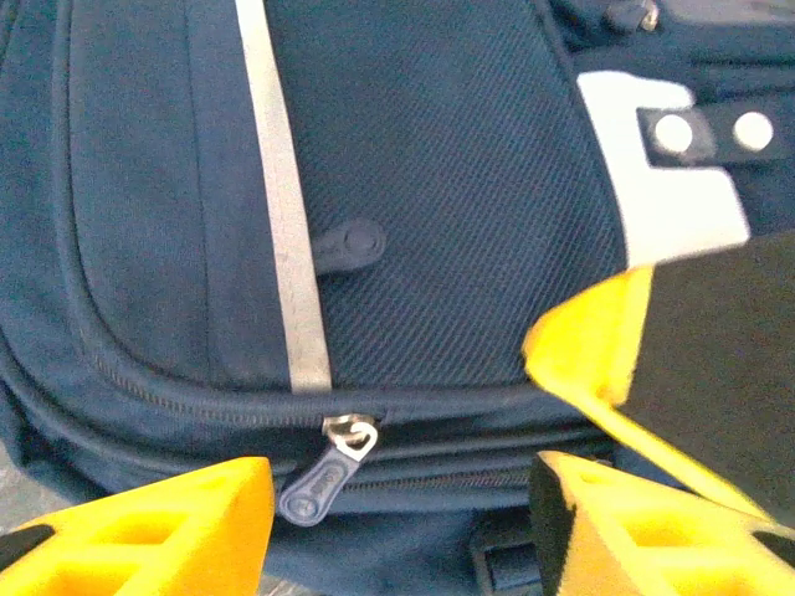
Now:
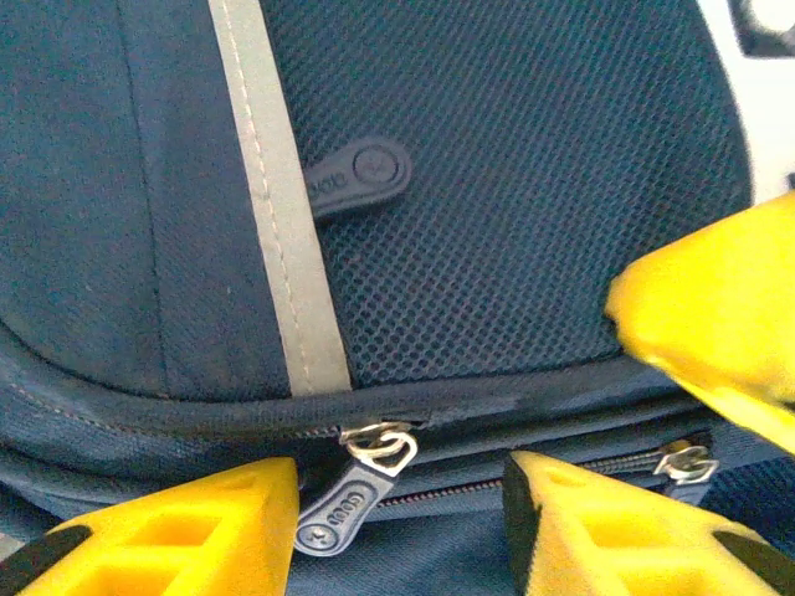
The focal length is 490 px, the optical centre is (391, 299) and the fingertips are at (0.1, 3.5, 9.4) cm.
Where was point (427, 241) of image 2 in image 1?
[393, 295]
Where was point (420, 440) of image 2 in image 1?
[381, 431]
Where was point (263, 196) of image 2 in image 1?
[283, 258]
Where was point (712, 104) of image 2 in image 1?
[600, 198]
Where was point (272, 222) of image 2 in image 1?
[288, 275]
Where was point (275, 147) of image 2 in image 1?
[293, 224]
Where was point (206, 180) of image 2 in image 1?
[246, 246]
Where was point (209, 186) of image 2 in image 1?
[248, 250]
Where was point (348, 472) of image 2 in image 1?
[327, 453]
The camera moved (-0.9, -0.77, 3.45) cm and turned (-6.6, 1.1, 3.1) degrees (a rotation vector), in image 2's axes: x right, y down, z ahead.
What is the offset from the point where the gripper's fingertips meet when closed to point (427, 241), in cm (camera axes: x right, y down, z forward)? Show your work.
Same point in image 1: (393, 295)
Lens distortion: small
Without the rotation = (393, 295) rotated by (6.6, -1.1, -3.1) degrees = (382, 238)
Parallax in x = 382 - 427 = -45 px
Pixels from centre = 382 - 391 = -9 px
Depth = (focal length * move right - pixels from centre * move ahead) / parallax = (490 * (-0.9) - (-9) * 3.45) / (-45) = (-441 - (-31.05)) / (-45) = -409.95 / (-45) = 9.1 cm
Right of the camera = (x - centre x) * depth / focal length = (427 - 391) * 9.1 / 490 = 0.7 cm
Down from the camera = (y - centre y) * depth / focal length = (241 - 299) * 9.1 / 490 = -1.1 cm
Offset = (right, down, depth) - fingertips = (0.7, -1.1, 9.1) - (0.1, 3.5, 9.4) = (0.6, -4.6, -0.3) cm
Between the fingers? no
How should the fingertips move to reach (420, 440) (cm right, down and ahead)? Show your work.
Same point in image 1: (381, 431)
Lens distortion: small
Without the rotation = (381, 431) rotated by (6.6, -1.1, -3.1) degrees = (377, 373)
Parallax in y = 373 - 440 = -67 px
Pixels from centre = 373 - 299 = 74 px
Depth = (focal length * move down - pixels from centre * move ahead) / parallax = (490 * (-0.77) - 74 * 3.45) / (-67) = (-377.3 - 255.3) / (-67) = -632.6 / (-67) = 9.4 cm
Right of the camera = (x - centre x) * depth / focal length = (420 - 391) * 9.4 / 490 = 0.6 cm
Down from the camera = (y - centre y) * depth / focal length = (440 - 299) * 9.4 / 490 = 2.7 cm
Offset = (right, down, depth) - fingertips = (0.6, 2.7, 9.4) - (0.1, 3.5, 9.4) = (0.5, -0.8, 0.0) cm
Between the fingers? yes
